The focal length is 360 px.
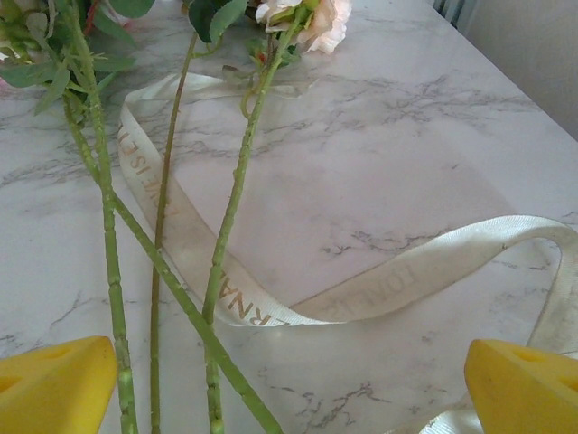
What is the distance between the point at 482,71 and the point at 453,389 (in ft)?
0.918

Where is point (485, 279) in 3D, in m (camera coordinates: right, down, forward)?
(0.099, 0.030, 0.177)

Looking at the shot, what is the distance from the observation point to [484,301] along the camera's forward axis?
169 mm

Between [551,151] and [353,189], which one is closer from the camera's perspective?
[353,189]

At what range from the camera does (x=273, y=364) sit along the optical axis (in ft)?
0.483

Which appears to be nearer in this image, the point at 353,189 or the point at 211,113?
the point at 353,189

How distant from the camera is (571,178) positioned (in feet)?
0.746

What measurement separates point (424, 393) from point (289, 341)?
59 mm

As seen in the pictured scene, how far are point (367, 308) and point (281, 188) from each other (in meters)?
0.086

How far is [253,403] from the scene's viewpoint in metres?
0.125

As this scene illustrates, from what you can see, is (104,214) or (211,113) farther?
(211,113)

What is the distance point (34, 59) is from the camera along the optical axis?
25.8 centimetres

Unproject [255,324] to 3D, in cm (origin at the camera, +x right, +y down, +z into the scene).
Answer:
(-1.5, 4.5, 15.4)

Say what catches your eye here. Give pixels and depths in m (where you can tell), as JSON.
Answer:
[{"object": "cream ribbon", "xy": [424, 263], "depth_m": 0.182}, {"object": "green stems", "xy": [230, 208]}]

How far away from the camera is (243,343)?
0.152m

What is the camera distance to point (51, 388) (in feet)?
0.232

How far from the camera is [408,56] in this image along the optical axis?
1.055ft

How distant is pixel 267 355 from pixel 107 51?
29.3cm
